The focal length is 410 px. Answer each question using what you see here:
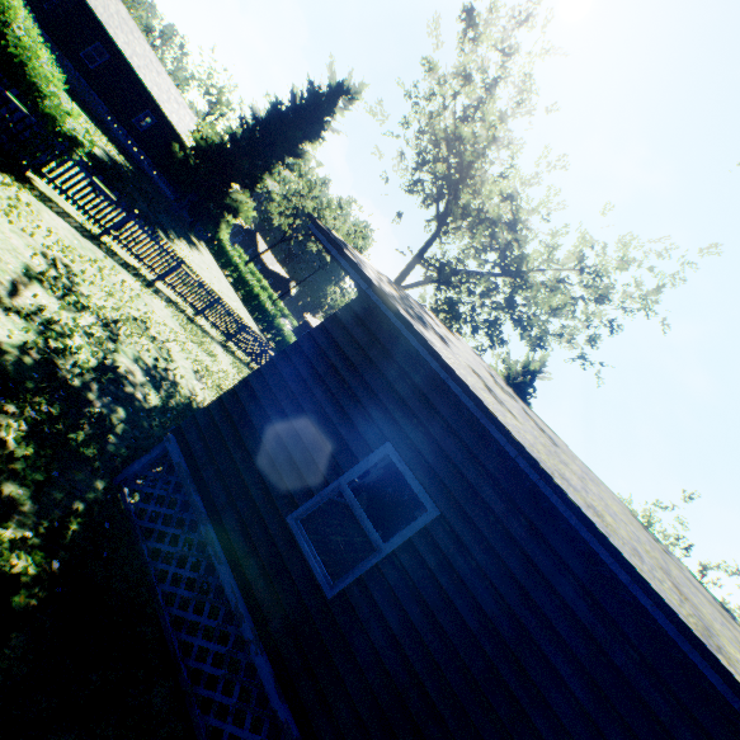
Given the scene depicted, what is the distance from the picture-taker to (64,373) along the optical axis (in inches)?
250

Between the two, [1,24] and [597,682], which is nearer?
[597,682]

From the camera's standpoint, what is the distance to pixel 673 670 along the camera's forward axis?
387 cm

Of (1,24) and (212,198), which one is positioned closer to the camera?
(1,24)

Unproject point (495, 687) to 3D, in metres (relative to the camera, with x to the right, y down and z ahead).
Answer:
(1.21, 3.05, 4.08)

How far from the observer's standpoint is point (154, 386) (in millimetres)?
9025

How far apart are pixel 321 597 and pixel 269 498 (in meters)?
1.31

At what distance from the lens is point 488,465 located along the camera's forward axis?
4848 mm

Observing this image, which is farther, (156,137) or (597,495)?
(156,137)

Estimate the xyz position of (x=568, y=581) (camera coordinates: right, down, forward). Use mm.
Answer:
(2005, 2143, 4278)

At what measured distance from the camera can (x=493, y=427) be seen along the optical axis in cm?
379

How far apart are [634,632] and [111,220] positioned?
1504 centimetres

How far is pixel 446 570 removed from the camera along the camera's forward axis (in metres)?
4.53

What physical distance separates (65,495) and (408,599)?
167 inches

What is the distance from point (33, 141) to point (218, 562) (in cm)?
1140

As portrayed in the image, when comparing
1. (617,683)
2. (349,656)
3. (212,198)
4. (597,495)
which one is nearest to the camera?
(617,683)

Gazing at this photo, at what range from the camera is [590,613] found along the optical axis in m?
4.15

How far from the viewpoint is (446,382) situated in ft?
13.3

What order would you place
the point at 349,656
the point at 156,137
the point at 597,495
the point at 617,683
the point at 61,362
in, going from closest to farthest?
the point at 617,683, the point at 349,656, the point at 597,495, the point at 61,362, the point at 156,137

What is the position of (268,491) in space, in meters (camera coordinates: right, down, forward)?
(-1.32, 1.57, 5.27)

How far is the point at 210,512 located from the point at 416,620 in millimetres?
2857

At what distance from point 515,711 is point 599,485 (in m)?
4.81

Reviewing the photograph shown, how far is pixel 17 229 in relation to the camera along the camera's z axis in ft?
25.9
